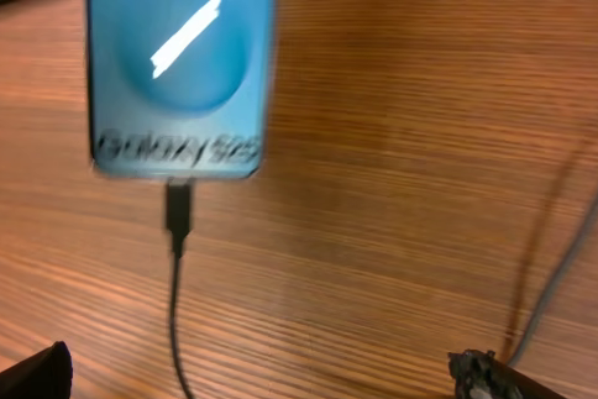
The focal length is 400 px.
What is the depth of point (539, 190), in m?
0.213
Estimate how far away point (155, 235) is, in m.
0.305
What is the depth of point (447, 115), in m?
0.223
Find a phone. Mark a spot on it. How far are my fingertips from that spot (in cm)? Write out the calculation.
Where the fingertips would meet: pixel (263, 368), depth ~ 9.5 cm
Phone: pixel (178, 51), depth ~ 13.6 cm
Ahead = object depth - fingertip depth = 13.6 - 9.5 = 4.1 cm
Right of the fingertips ~ -2.9 cm
Down from the fingertips ~ -9.3 cm
Distance = sqrt(ahead**2 + right**2 + down**2) = sqrt(4.1**2 + (-2.9)**2 + (-9.3)**2) = 10.6 cm
